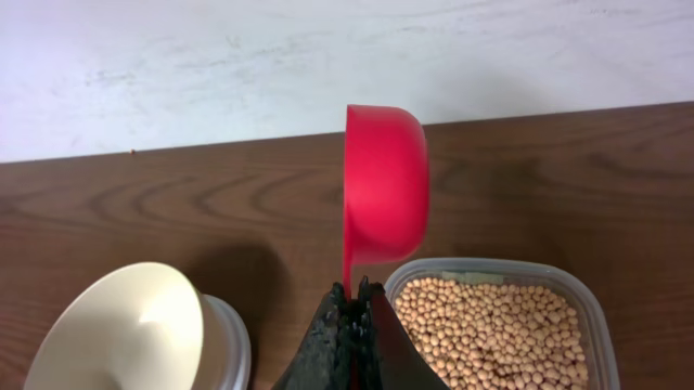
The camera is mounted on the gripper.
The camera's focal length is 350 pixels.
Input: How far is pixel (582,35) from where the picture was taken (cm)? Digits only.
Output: 35.4
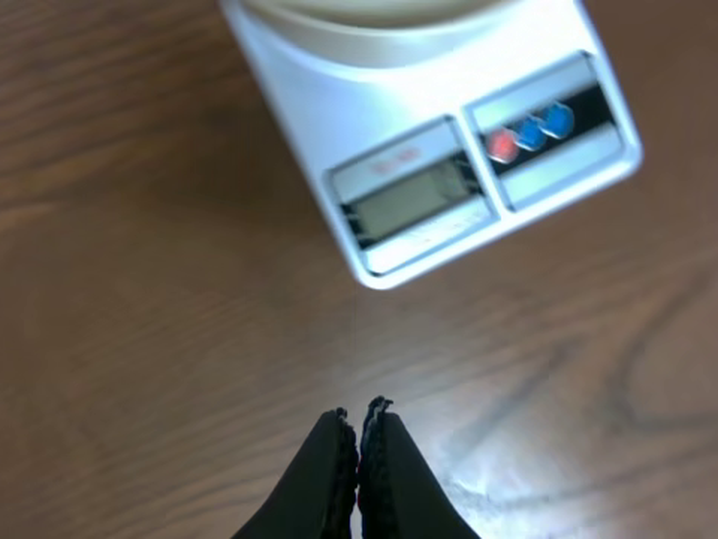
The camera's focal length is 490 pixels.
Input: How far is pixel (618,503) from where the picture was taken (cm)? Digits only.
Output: 24.2
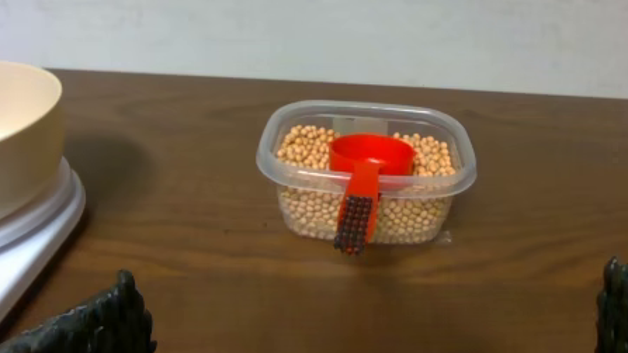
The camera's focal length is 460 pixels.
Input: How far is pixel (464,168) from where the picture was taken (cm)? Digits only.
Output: 30.9
